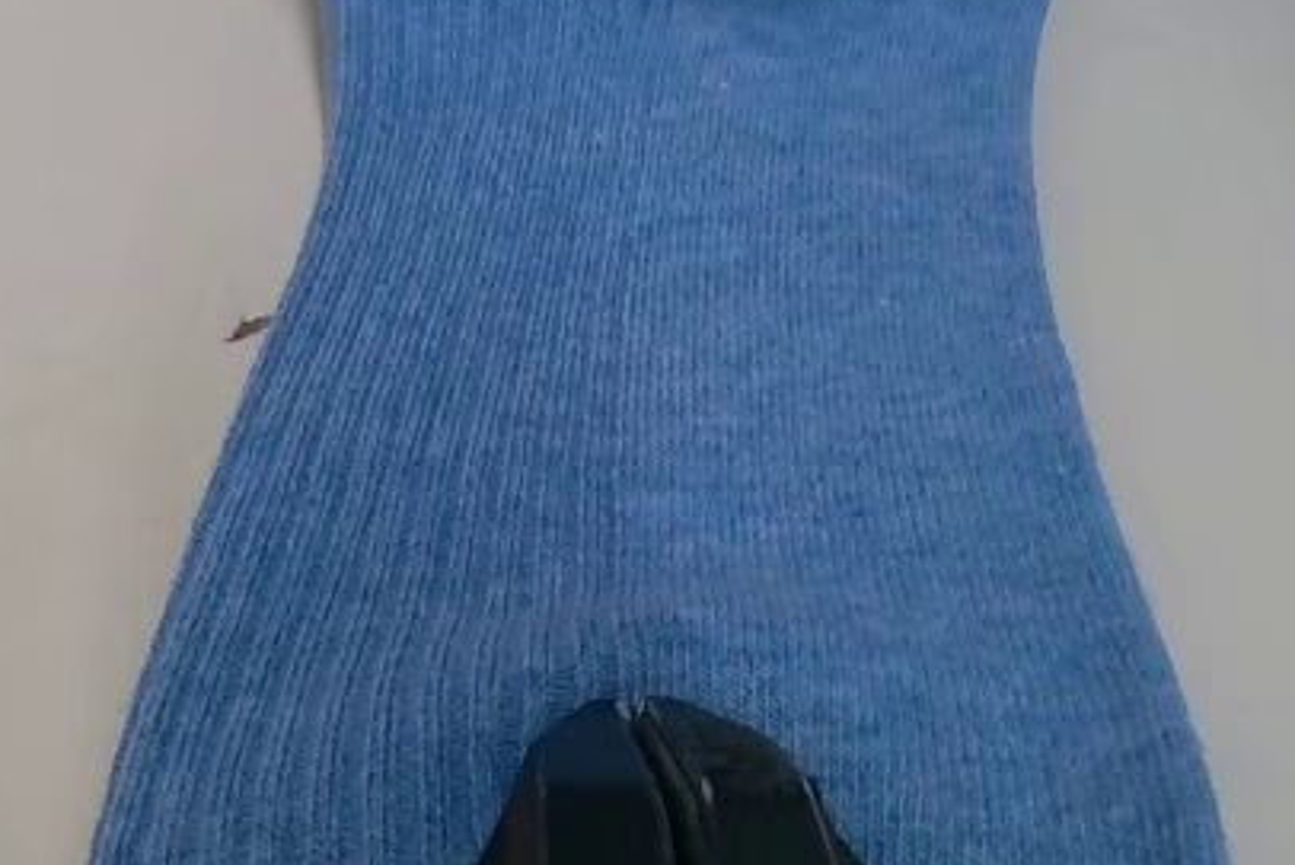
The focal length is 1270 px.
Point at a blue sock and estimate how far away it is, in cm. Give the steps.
Position in the image: (661, 387)
Edge pixels: (164, 619), (1149, 619)
Apparent span = 1149 - 164 = 985 px
Actual span: about 8.4 cm
Distance = focal length * actual span / apparent span = 1270 * 8.4 / 985 = 10.8 cm
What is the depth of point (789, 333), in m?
0.122
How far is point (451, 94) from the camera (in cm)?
13.7
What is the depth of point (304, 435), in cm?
11.3
